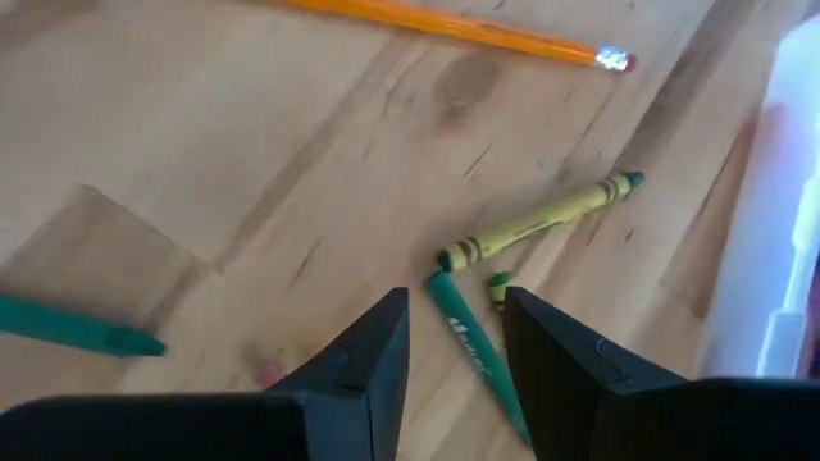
Operator: To centre the olive-green crayon @ 545,220 in the shot, which way should the camera pan, right or left?
Robot: Right.
Operator: Suppose a robot must pull the olive-green crayon @ 545,220, not push it, so it lines up with the image centre. Which side of the olive-green crayon @ 545,220 should the gripper hold, right or left?
Robot: Left.
